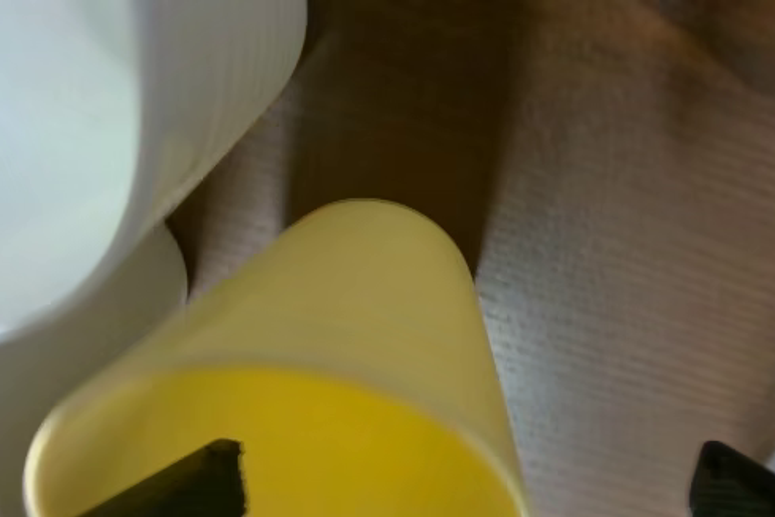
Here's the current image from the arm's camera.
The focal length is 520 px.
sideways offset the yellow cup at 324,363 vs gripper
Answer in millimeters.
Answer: Left by 15 mm.
